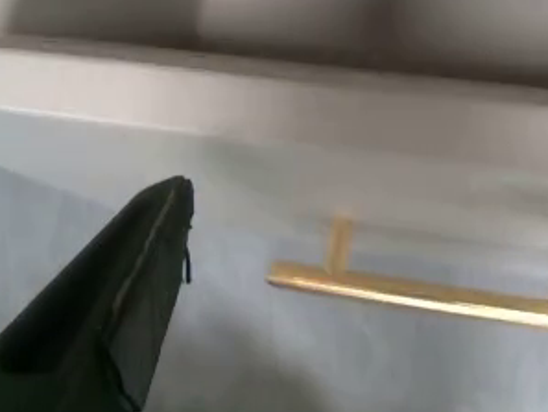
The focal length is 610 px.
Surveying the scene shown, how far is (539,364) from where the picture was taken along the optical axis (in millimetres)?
627

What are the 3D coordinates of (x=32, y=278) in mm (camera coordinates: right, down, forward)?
(-288, 88, 797)

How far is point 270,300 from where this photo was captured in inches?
27.96

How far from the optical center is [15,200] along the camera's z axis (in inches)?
32.63

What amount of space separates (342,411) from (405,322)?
0.393 feet

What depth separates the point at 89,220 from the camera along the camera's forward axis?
791mm

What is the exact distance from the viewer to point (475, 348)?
64.8 centimetres

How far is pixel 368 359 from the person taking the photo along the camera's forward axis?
2.208 feet

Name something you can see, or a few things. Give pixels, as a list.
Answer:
- handle (451, 303)

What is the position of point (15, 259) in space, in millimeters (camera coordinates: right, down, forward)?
(-312, 66, 811)

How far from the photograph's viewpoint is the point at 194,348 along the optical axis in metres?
0.723

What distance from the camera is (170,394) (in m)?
0.716
